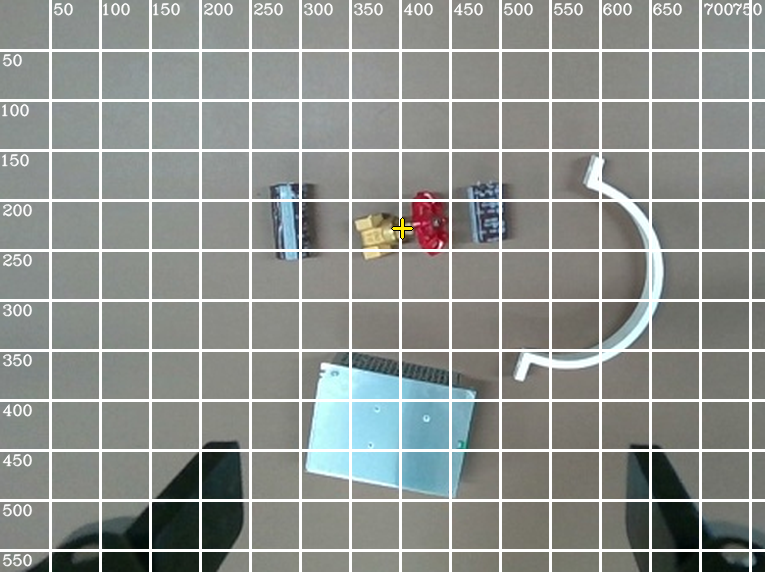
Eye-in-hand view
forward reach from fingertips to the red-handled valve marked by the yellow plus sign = 0.374 metres
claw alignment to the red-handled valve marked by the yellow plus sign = left 0.049 metres, then up 0.033 metres
